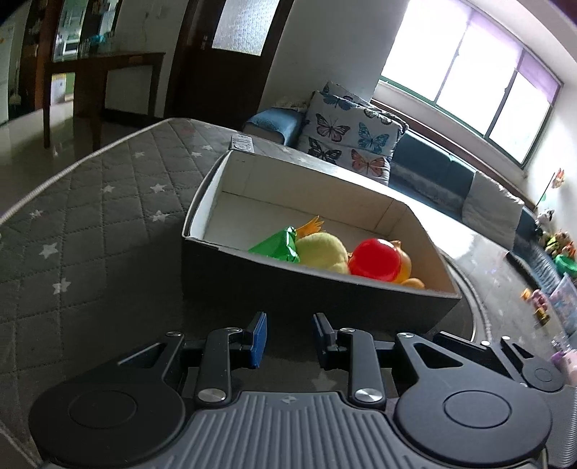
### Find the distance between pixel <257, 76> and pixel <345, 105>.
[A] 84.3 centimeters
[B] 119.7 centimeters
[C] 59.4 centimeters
A

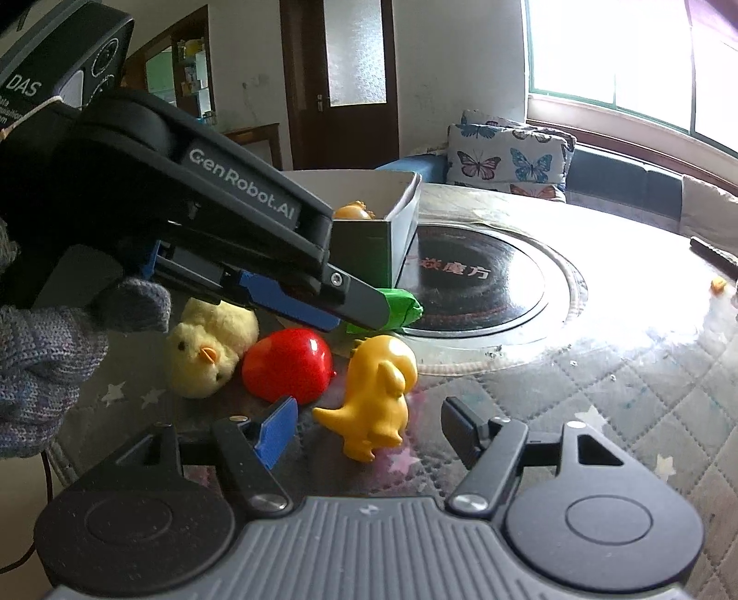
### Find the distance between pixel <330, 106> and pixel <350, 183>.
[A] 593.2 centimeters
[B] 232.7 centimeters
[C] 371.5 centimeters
B

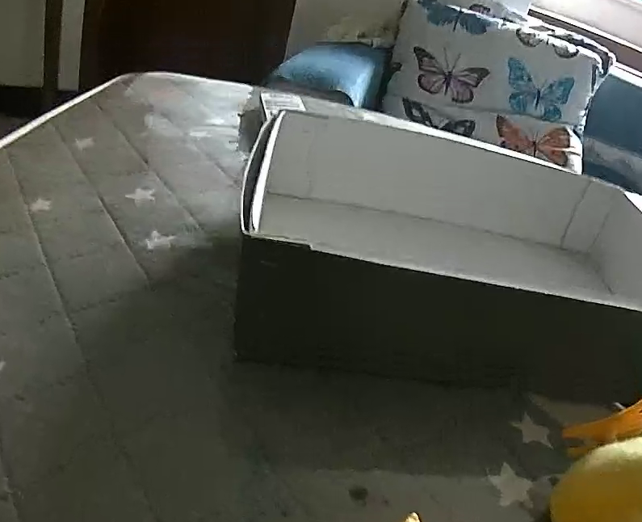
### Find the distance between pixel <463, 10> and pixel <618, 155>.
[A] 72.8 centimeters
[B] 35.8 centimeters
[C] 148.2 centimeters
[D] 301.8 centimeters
A

